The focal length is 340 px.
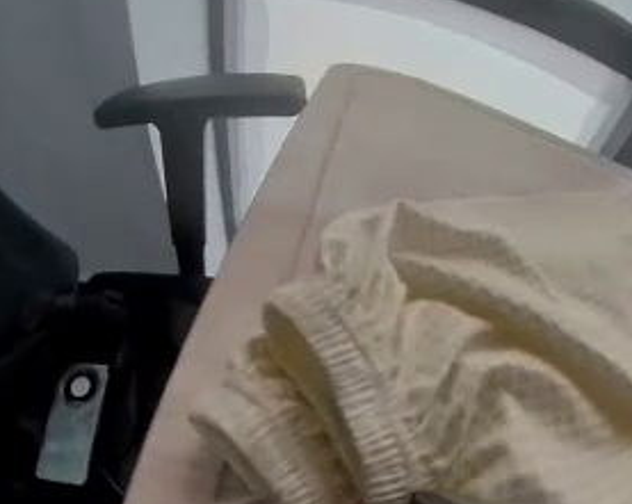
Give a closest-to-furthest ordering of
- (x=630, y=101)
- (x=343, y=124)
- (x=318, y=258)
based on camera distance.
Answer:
(x=318, y=258) < (x=343, y=124) < (x=630, y=101)

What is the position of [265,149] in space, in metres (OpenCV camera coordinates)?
(-0.133, -0.275, 0.928)

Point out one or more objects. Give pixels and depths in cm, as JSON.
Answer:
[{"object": "ribbed waistband", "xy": [338, 468], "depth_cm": 11.1}]

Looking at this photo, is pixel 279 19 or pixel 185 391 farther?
pixel 279 19

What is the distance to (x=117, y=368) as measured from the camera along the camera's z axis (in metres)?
0.402

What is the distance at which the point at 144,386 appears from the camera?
0.394 metres

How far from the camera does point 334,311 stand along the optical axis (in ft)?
0.452

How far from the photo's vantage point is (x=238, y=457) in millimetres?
113

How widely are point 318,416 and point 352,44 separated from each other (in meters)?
0.797

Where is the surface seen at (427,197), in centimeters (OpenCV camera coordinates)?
(8.1, -4.2, 24.9)

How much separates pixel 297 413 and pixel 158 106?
364mm

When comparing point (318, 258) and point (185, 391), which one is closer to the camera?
point (185, 391)

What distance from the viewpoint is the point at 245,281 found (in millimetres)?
177

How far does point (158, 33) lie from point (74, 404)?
565mm

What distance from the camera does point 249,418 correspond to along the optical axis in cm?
11.9

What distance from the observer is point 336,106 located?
0.346 meters

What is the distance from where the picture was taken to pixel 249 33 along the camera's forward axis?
2.437 ft

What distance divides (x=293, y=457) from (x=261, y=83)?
370 mm
